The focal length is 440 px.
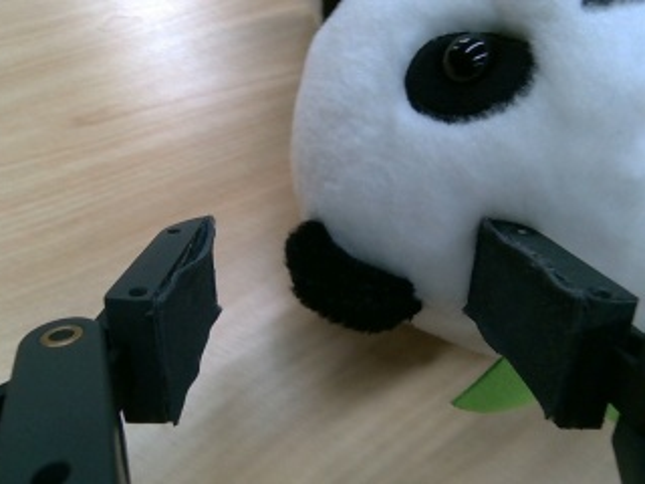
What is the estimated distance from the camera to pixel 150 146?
17.8cm

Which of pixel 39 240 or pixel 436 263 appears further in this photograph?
pixel 39 240

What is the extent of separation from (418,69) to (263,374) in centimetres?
10.0

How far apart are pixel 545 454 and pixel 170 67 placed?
21.5cm

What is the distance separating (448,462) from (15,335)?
14.2 centimetres

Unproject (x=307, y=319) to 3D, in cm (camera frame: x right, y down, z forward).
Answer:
(-0.5, 2.7, 15.1)

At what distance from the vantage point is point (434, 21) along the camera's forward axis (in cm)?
9.1

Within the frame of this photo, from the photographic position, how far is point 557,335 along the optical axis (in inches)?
2.91

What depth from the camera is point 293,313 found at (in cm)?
15.1

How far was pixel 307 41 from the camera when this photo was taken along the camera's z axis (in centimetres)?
22.4

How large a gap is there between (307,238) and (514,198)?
0.047 m

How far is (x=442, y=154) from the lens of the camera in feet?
0.357

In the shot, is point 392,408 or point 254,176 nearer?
point 392,408

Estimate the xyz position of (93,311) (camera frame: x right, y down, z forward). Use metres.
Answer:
(-0.076, 0.023, 0.142)

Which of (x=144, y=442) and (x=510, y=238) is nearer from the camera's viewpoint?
(x=510, y=238)

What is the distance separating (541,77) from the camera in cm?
10.1

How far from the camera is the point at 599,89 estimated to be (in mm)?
97

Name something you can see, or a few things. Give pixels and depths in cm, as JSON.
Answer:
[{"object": "black nose", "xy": [347, 289], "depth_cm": 10.4}]
